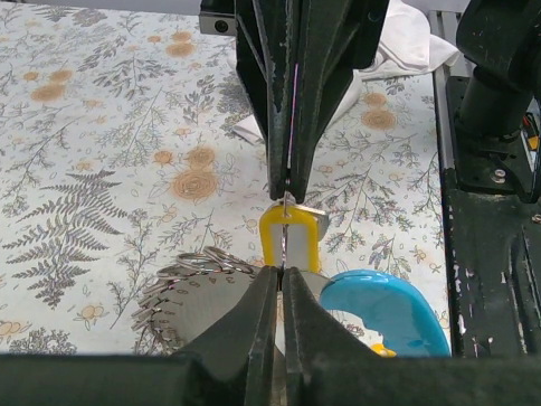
[INFO] depth to the spot at pixel 247,216: 39.2 centimeters
[INFO] the yellow-headed key at 290,241-the spot at pixel 467,201 closer to camera: the yellow-headed key at 290,241
[INFO] closest to lens, the spot at pixel 201,220 or the spot at pixel 266,2: the spot at pixel 266,2
[INFO] the spot at pixel 371,161 depth estimate: 43.8 centimeters
[INFO] nearest pick (the spot at pixel 81,207, the spot at pixel 388,56): the spot at pixel 81,207
[INFO] measured distance the yellow-headed key at 290,241 to the spot at pixel 266,2: 7.8 centimeters
[INFO] the spot at pixel 81,207 to the spot at pixel 371,161 dist: 28.2 centimeters
[INFO] direct distance the spot at pixel 467,201–the spot at pixel 247,216: 20.2 centimeters
